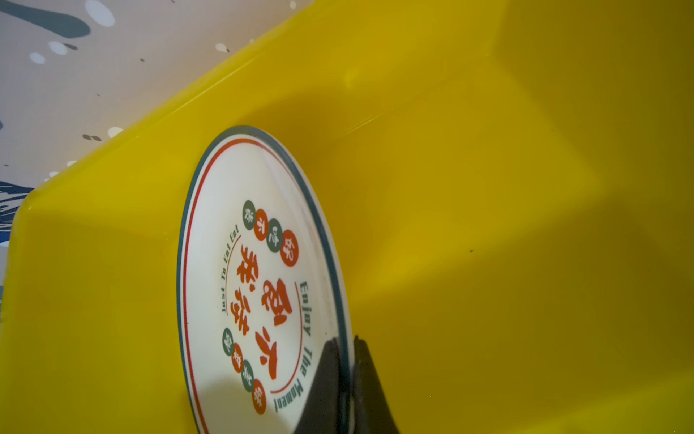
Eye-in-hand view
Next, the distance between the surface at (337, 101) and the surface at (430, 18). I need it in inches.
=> 3 in.
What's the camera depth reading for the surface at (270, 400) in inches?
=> 6 in.
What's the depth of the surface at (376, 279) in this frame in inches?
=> 7 in.
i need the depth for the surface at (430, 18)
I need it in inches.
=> 6 in.
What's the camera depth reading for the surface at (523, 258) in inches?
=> 6 in.
